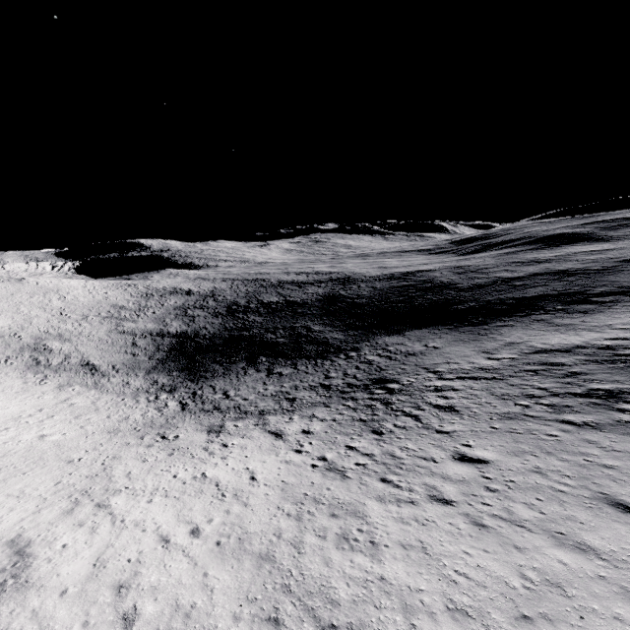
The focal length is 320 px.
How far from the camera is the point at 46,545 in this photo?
11180 mm

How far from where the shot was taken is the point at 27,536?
38.8 feet

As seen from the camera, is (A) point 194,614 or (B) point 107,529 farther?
(B) point 107,529

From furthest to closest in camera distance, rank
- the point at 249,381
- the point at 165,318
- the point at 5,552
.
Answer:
the point at 165,318
the point at 249,381
the point at 5,552

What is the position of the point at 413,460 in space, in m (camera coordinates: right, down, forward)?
(4.46, 6.54, 14.20)

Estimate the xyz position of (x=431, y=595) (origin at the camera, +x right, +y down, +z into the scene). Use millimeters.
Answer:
(2782, 6678, 7512)

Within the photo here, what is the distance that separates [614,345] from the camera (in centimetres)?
2269

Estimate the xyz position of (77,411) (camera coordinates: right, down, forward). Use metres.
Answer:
(-24.11, 9.84, 31.95)

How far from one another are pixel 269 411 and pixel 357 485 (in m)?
14.5

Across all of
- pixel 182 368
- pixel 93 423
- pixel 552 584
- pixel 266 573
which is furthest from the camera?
pixel 182 368

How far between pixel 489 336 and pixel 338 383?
1636 centimetres

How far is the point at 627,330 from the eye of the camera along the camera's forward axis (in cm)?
2478

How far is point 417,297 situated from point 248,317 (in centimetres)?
3252

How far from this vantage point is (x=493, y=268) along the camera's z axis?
211 feet

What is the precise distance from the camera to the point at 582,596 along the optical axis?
6.94 meters

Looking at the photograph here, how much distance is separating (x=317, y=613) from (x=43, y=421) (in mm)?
32565

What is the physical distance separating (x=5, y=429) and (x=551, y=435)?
3798 centimetres

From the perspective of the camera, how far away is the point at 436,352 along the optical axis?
31547 mm

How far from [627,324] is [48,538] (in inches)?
1539

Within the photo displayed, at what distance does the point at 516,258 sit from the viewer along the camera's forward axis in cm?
7200

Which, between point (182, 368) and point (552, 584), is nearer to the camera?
point (552, 584)

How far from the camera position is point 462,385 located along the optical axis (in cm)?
2244

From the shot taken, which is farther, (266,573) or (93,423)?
(93,423)
